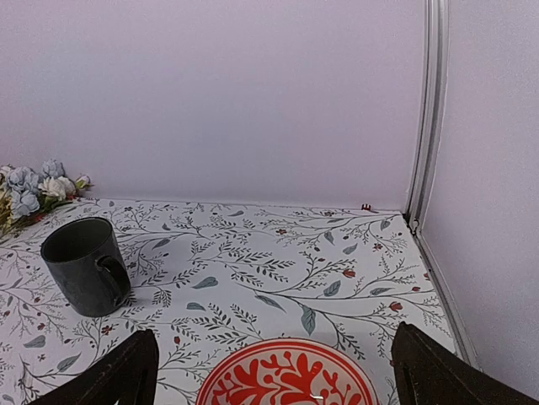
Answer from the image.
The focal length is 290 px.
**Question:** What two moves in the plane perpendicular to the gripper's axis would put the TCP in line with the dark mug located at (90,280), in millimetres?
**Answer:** left by 184; down by 90

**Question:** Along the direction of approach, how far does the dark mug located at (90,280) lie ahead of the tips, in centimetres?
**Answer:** 12.6

